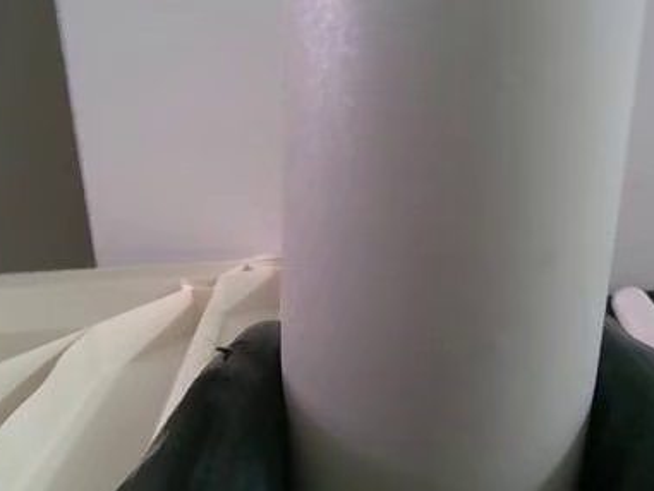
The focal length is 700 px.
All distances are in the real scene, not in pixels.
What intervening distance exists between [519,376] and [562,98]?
0.025m

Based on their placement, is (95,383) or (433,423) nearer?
(433,423)

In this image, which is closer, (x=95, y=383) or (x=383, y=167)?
(x=383, y=167)

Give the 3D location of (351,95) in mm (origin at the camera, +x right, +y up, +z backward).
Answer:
(2, 13, -63)

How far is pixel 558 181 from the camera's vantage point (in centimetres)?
6.1

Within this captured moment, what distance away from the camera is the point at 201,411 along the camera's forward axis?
6.8 cm

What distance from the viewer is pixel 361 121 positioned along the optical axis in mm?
62

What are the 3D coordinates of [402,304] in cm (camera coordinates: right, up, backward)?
(0.7, -0.5, -6.2)

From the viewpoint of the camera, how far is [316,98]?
6.5 centimetres

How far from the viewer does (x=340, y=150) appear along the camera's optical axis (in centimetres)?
6.4

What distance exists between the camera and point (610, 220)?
66 mm

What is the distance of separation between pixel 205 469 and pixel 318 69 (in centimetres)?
3.8

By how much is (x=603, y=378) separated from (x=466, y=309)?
0.82 inches

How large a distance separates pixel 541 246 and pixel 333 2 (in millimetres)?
29

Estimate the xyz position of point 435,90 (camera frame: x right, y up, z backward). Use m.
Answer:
(0.009, 0.013, -0.059)

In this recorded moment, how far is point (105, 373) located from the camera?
391 millimetres

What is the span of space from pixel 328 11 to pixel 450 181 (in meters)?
0.019

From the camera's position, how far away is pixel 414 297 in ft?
0.202

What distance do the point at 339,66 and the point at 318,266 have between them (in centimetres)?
1.9

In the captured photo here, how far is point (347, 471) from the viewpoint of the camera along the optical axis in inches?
2.62

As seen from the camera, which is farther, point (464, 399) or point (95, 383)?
point (95, 383)
